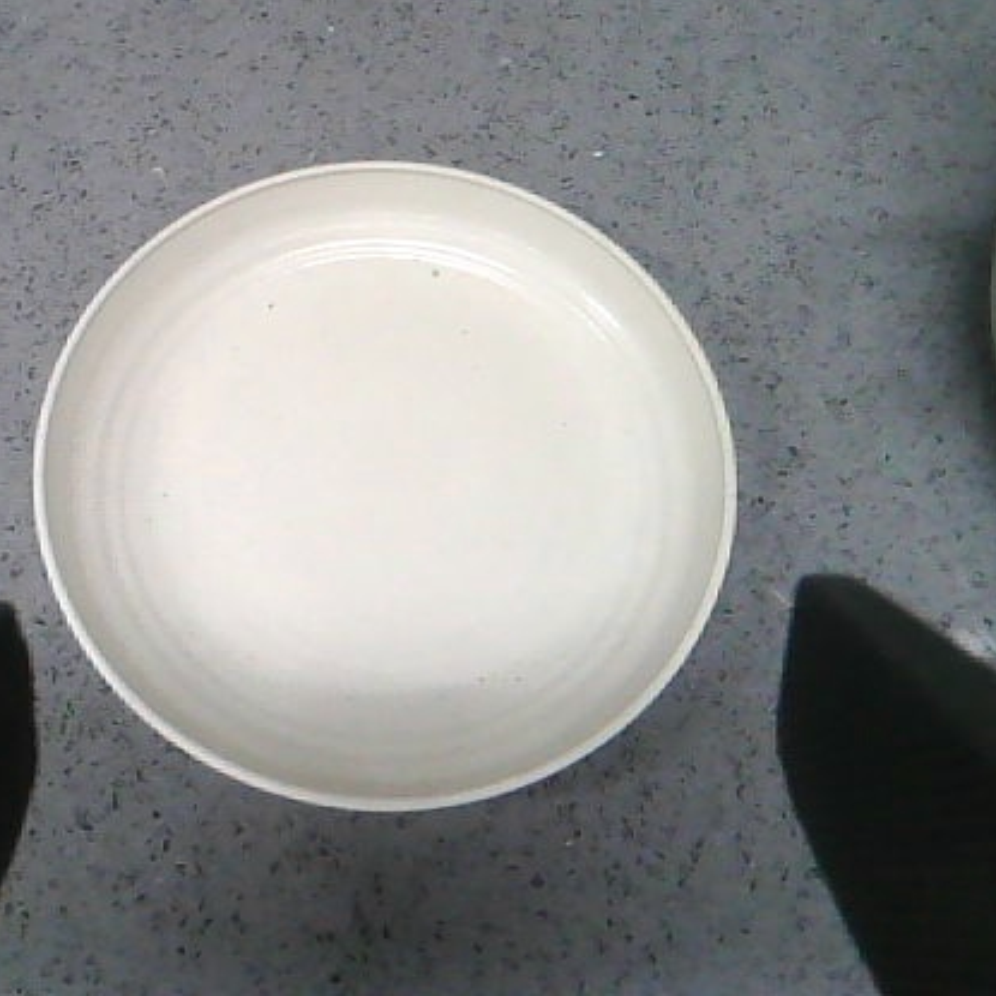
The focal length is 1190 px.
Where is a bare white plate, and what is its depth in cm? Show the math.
Location: (387, 466)
Endpoints: (34, 487), (733, 487)
Span in pixels = 733 - 34 = 699 px
True span ≈ 19.0 cm
Distance from the camera = focal length · true span / span in pixels = 1190 · 19.0 / 699 = 32.3 cm
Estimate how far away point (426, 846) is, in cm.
30.8
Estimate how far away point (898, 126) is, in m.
0.432
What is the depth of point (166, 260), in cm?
36.2
